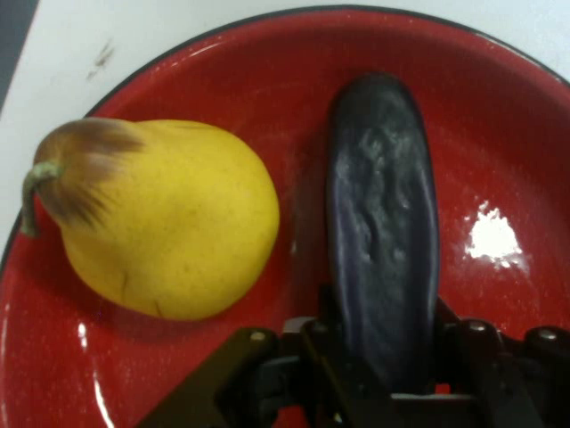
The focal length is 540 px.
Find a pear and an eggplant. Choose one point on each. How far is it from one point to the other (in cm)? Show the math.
Pear: pixel (163, 207), depth ≈ 16.9 cm
Eggplant: pixel (383, 231), depth ≈ 15.6 cm
Offset in the image plane ≈ 6.7 cm
Depth offset = 16.9 - 15.6 = 1.3 cm
Straight-line distance = sqrt(offset in the image plane^2 + depth offset^2) = sqrt(6.7^2 + 1.3^2) = 6.8 cm
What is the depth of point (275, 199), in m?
0.202
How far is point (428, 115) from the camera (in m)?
0.222
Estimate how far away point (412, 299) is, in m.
0.153
